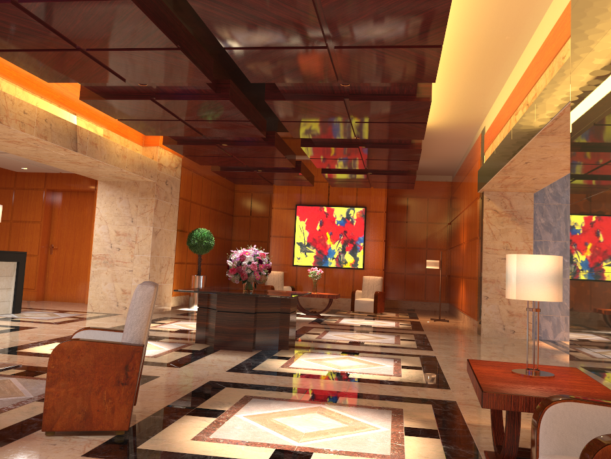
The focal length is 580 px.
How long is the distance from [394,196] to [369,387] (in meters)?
12.9

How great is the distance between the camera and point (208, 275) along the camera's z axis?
16.7 meters

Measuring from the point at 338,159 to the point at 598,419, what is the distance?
9203 millimetres

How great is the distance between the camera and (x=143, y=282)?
397cm

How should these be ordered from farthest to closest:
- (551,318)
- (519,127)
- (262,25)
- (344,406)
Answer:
(551,318), (519,127), (262,25), (344,406)

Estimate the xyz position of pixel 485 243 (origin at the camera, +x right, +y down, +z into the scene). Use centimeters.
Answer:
(341, 26, 1092)

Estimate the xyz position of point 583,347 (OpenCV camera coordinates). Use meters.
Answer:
(2.23, 0.95, 4.64)

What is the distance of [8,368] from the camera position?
10.6ft

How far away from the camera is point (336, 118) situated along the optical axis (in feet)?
27.2

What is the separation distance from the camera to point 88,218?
1404 cm

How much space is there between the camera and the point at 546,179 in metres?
9.33

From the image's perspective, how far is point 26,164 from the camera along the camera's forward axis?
1185 cm

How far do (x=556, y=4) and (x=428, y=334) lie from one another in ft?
20.6

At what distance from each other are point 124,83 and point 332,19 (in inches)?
140

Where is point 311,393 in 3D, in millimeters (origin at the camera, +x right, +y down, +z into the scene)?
(50, 1470, 5231)

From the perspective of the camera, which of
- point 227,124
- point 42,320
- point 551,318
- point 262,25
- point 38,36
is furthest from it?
point 551,318

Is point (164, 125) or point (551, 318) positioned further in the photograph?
point (551, 318)

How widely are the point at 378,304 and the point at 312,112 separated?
783cm

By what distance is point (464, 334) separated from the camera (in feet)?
35.9

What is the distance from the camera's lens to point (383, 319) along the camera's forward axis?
1355 cm

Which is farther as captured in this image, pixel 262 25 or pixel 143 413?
pixel 262 25

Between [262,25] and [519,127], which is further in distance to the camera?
[519,127]

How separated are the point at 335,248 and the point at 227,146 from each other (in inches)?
242
